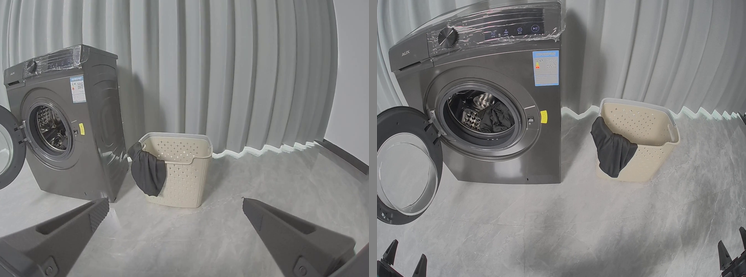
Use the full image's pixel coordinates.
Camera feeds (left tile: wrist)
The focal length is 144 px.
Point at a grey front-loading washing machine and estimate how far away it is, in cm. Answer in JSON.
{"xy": [73, 125], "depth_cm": 59.4}
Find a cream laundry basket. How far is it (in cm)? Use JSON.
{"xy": [184, 169], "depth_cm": 66.6}
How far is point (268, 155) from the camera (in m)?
1.220
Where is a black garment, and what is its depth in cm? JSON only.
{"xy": [148, 172], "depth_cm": 63.8}
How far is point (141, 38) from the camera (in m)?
0.925
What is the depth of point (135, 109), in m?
1.152
